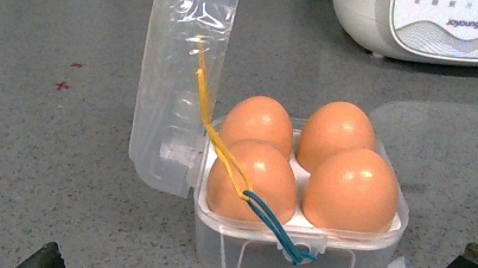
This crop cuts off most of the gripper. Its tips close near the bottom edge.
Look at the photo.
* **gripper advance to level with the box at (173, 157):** 9 centimeters
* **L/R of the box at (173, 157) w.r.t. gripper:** Left
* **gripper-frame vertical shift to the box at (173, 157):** Down 3 centimeters
